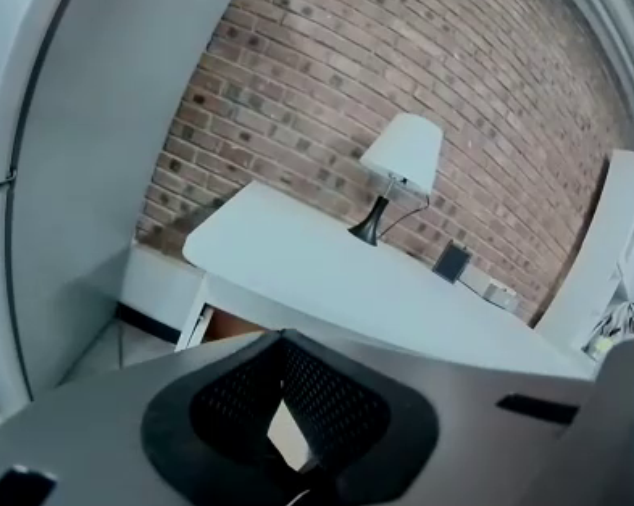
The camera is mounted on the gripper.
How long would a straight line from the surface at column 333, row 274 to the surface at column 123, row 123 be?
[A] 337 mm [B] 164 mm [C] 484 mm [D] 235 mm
[C] 484 mm
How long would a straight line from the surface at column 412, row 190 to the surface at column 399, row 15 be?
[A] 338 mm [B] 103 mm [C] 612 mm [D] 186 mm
[C] 612 mm
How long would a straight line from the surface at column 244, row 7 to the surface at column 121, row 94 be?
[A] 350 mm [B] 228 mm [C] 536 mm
[C] 536 mm
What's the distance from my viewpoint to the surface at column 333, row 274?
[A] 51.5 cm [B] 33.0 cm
[B] 33.0 cm
